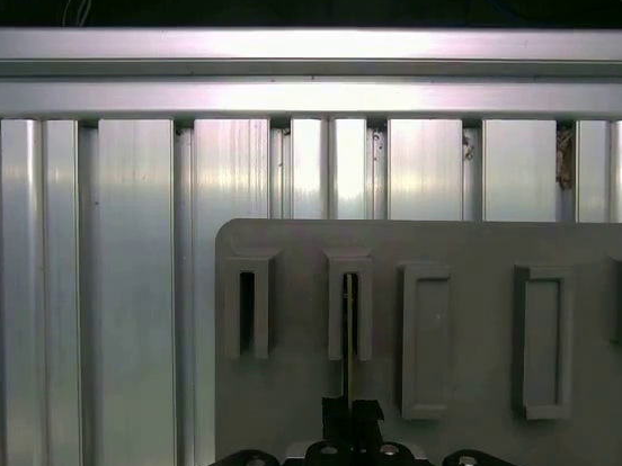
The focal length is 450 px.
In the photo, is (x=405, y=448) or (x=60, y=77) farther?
(x=60, y=77)

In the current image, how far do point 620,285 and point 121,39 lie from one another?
22.4cm

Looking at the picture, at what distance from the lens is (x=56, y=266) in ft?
0.61

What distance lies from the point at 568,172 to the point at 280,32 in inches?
5.29

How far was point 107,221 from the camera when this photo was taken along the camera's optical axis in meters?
0.19

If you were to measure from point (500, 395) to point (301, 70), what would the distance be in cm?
15.6

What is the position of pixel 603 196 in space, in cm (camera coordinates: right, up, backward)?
(12.3, 1.5, -18.4)

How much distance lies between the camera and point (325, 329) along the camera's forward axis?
17.7 centimetres

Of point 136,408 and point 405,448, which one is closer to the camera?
point 405,448

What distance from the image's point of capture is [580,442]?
0.575ft

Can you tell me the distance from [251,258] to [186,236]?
43 millimetres

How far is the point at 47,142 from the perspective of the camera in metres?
0.19

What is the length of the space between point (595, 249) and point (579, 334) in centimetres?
3.5

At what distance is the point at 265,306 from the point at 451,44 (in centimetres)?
13.0

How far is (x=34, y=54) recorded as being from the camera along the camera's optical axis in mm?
184

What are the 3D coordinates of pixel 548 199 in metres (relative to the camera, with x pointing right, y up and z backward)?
(0.099, 0.014, -0.183)

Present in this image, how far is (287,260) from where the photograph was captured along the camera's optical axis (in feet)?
0.58

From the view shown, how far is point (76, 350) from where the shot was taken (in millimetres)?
186

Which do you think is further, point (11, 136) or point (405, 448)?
point (11, 136)

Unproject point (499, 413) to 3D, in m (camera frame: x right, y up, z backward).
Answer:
(0.076, -0.073, -0.176)

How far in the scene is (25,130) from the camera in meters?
0.19
